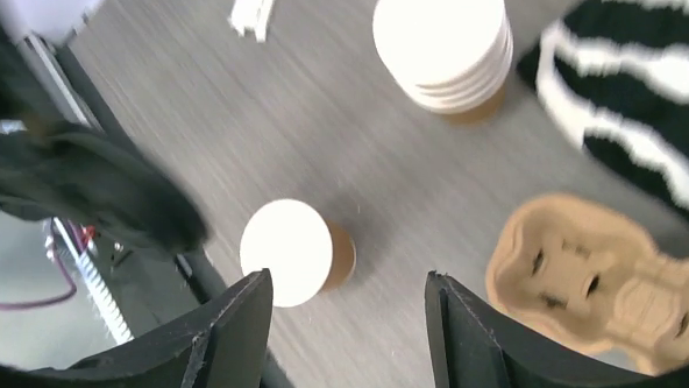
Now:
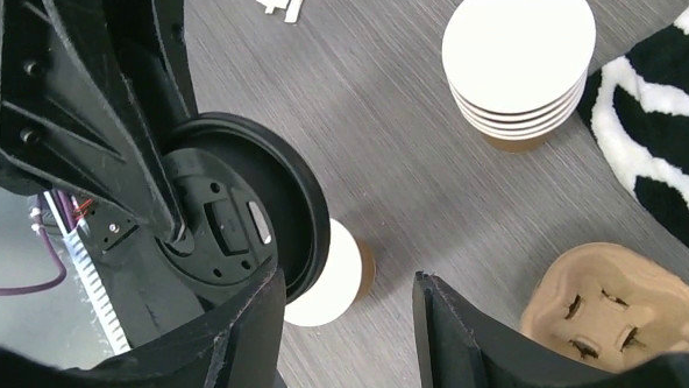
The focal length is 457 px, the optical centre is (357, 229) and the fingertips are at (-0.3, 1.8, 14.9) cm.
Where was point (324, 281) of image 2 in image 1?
[299, 262]
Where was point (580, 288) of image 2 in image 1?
[541, 243]
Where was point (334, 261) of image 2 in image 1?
[308, 245]
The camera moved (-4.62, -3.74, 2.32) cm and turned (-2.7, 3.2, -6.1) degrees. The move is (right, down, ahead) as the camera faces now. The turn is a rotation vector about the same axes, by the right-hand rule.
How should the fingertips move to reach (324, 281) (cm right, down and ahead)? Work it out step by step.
In image 1: (299, 262)
Lens distortion: small
With the camera's turn undone = (299, 262) rotated by (2.7, -3.2, 6.1) degrees = (271, 233)
Parallax in x = 271 - 324 = -53 px
Pixels from centre = 271 - 357 = -86 px
Depth = (focal length · move right - pixels from centre · move ahead) / parallax = (457 · (-4.62) - (-86) · 2.32) / (-53) = (-2111.34 - (-199.52)) / (-53) = -1911.82 / (-53) = 36.1 cm
Right of the camera = (x - centre x) · depth / focal length = (324 - 357) · 36.1 / 457 = -2.6 cm
Down from the camera = (y - centre y) · depth / focal length = (281 - 229) · 36.1 / 457 = 4.1 cm
From the fingertips = (right, down, depth) - fingertips = (-2.6, 4.1, 36.1) - (-0.3, 1.8, 14.9) = (-2.3, 2.3, 21.2) cm
Is that point where the fingertips would close? no
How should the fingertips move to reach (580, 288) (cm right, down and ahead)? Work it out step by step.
In image 1: (541, 243)
Lens distortion: small
With the camera's turn undone = (541, 243) rotated by (2.7, -3.2, 6.1) degrees = (510, 239)
Parallax in x = 510 - 580 = -70 px
Pixels from centre = 510 - 357 = 153 px
Depth = (focal length · move right - pixels from centre · move ahead) / parallax = (457 · (-4.62) - 153 · 2.32) / (-70) = (-2111.34 - 354.96) / (-70) = -2466.3 / (-70) = 35.2 cm
Right of the camera = (x - centre x) · depth / focal length = (580 - 357) · 35.2 / 457 = 17.2 cm
Down from the camera = (y - centre y) · depth / focal length = (288 - 229) · 35.2 / 457 = 4.5 cm
From the fingertips = (right, down, depth) - fingertips = (17.2, 4.5, 35.2) - (-0.3, 1.8, 14.9) = (17.5, 2.7, 20.3) cm
Is that point where the fingertips would close? no
